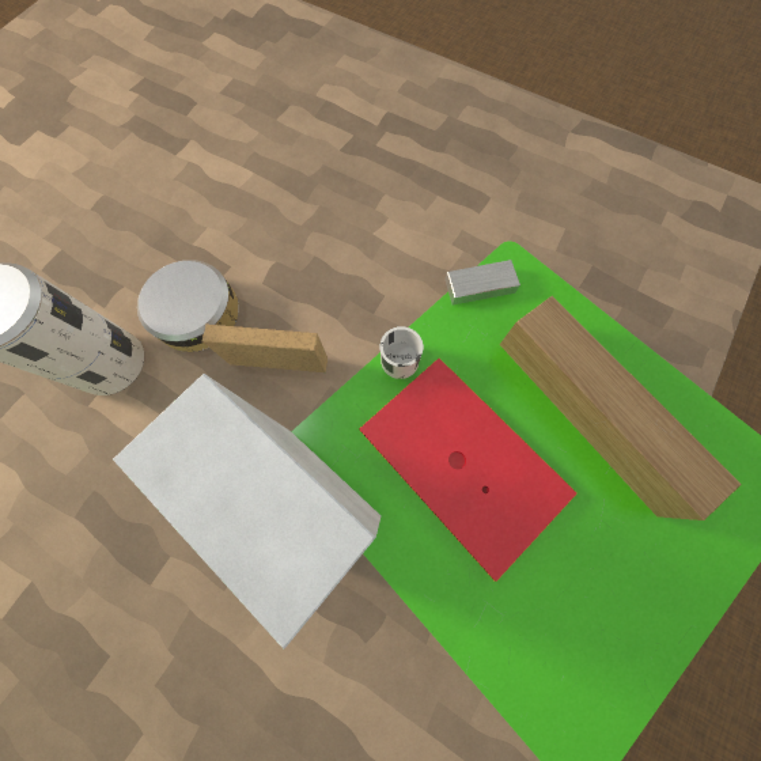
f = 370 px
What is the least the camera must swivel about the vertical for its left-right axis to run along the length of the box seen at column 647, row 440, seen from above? approximately 53 deg
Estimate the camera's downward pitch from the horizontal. approximately 73 deg
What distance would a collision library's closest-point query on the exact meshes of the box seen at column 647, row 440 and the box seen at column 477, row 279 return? approximately 3.3 cm
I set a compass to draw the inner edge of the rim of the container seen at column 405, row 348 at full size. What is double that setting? approximately 3.2 cm
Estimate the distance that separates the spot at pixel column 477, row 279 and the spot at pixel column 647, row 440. approximately 19.8 cm
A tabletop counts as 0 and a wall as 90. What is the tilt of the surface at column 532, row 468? approximately 0 deg
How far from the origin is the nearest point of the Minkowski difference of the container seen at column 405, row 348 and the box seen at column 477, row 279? approximately 6.1 cm
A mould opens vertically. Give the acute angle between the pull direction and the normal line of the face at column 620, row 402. approximately 0 deg
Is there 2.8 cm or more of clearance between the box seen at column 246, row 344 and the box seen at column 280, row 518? yes
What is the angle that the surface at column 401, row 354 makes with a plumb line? approximately 90 deg
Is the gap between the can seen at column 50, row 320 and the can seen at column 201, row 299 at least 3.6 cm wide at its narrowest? no
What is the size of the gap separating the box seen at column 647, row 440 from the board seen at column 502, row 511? approximately 4.3 cm
